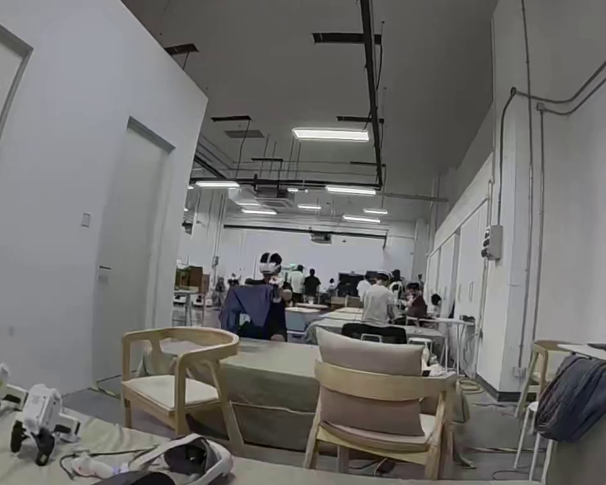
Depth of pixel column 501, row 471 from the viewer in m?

Roughly 1.59 m

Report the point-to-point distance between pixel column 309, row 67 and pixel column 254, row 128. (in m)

Roughly 3.01 m

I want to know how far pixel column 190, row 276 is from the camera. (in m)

Roughly 6.97 m

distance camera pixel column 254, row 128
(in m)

Roughly 9.65 m

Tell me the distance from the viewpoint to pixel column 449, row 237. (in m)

Roughly 7.04 m

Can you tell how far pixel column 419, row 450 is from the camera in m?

Roughly 1.18 m

